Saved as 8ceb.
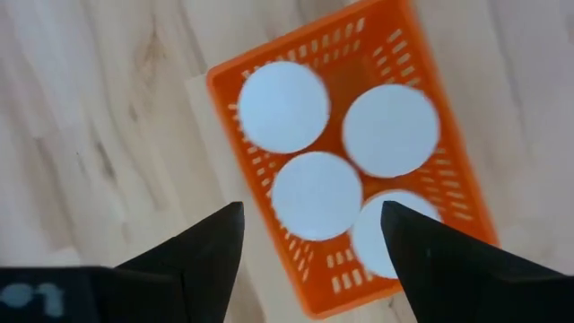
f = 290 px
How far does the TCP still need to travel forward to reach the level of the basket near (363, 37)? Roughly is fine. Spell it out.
four inches
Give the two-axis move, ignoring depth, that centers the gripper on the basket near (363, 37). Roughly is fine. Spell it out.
one inch to the right / three inches up
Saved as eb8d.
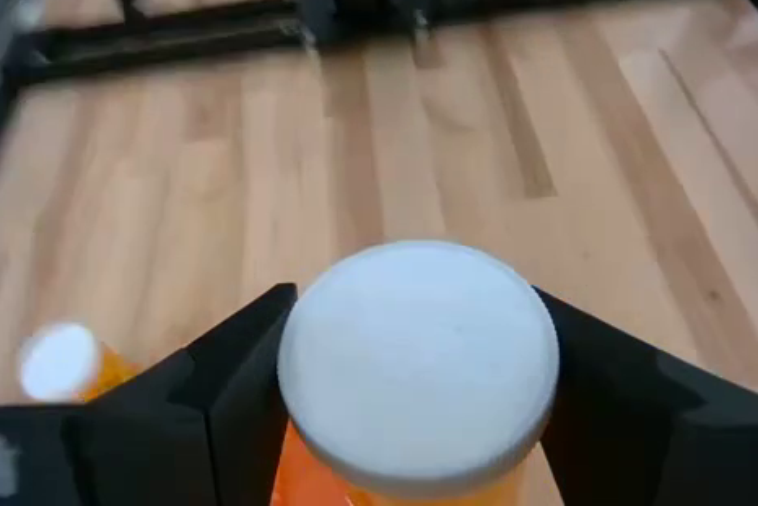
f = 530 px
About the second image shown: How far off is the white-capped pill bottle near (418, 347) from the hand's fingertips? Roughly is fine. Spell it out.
one inch
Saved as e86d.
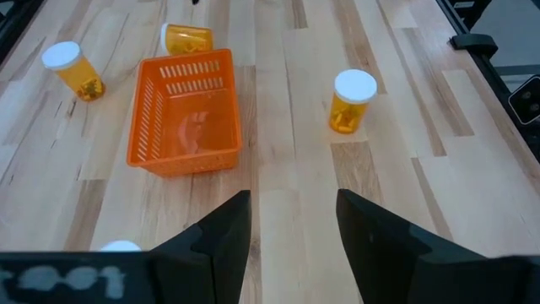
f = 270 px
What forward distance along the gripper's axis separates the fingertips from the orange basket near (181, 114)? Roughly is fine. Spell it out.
ten inches
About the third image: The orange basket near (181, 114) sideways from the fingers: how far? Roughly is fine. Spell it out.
five inches to the left
